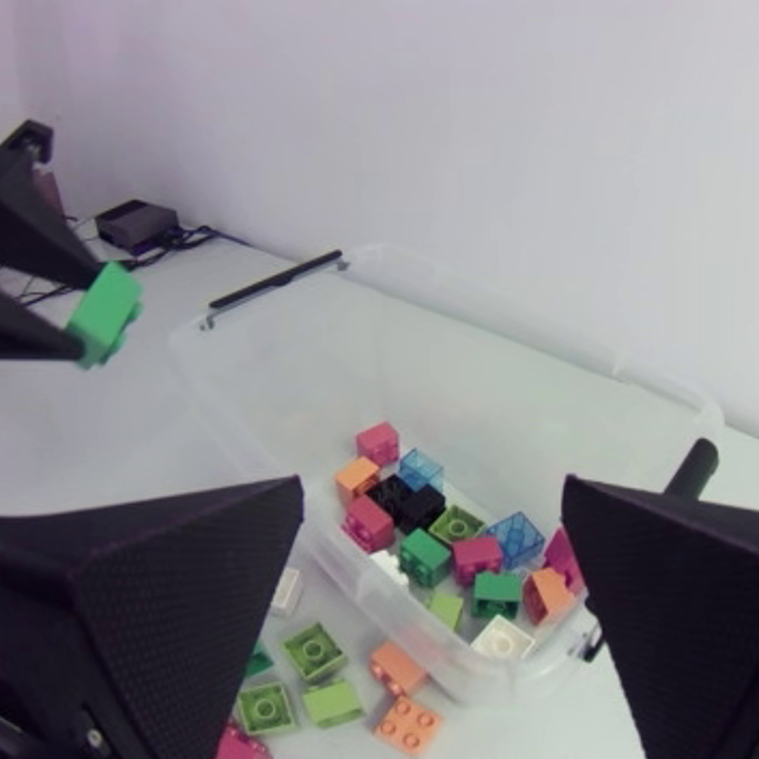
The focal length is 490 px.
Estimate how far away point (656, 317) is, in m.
0.47
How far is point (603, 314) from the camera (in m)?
0.51
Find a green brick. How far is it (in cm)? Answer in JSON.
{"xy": [332, 702], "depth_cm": 23.1}
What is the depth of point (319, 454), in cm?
40.2
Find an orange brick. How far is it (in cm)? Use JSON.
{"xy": [407, 729], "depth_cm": 22.8}
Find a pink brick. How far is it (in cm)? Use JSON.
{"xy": [368, 527], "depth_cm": 33.0}
